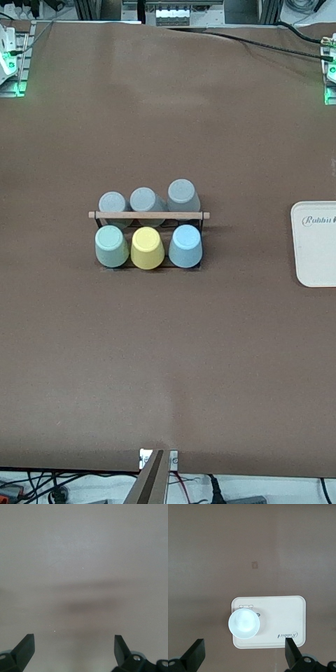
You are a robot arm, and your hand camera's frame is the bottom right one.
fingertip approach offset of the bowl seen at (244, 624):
384mm
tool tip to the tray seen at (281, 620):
430mm
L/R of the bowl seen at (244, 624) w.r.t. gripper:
left
